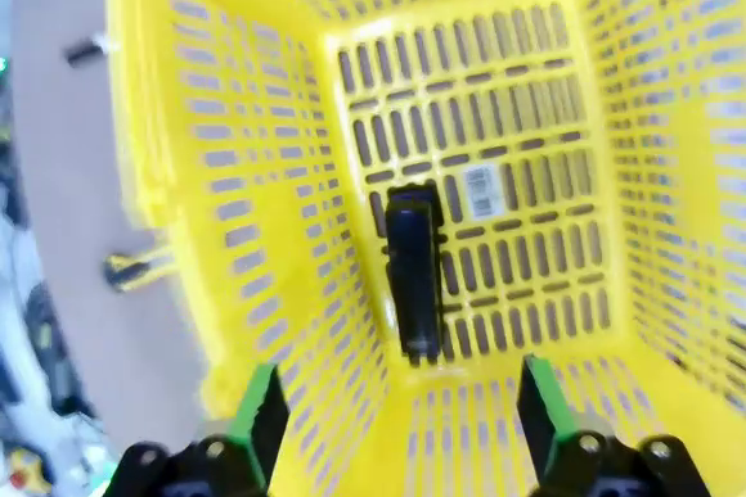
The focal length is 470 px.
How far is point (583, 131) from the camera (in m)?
0.274
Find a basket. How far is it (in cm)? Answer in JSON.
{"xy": [444, 22], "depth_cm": 27.0}
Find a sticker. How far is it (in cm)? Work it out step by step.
Pixel: (484, 189)
Endpoints: (479, 166), (490, 218)
Size in pixels = sqrt((490 - 479)**2 + (218 - 166)**2) = 53 px
Real size ~ 3.3 cm
Depth = focal length * real size / size in pixels = 470 * 3.3 / 53 = 29.3 cm
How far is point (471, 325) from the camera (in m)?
0.305
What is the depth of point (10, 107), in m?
0.327
